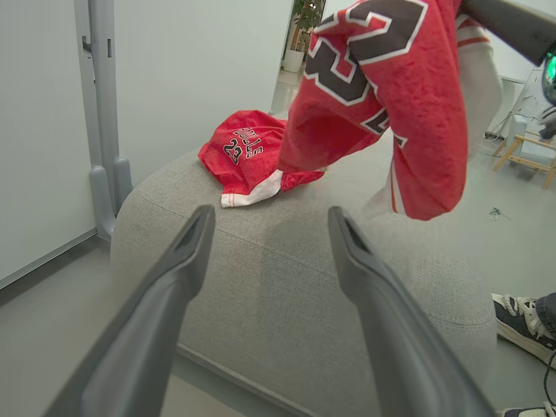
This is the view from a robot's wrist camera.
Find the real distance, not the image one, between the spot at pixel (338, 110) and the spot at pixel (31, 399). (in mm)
About 609 millimetres.
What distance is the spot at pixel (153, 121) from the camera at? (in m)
Depth: 0.722 metres.
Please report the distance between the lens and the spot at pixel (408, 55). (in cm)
16.3 centimetres, roughly.
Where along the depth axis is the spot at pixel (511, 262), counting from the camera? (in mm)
I'd say 1241 millimetres.
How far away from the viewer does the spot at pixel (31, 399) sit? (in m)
0.412 metres.
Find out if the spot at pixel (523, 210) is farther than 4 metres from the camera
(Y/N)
N
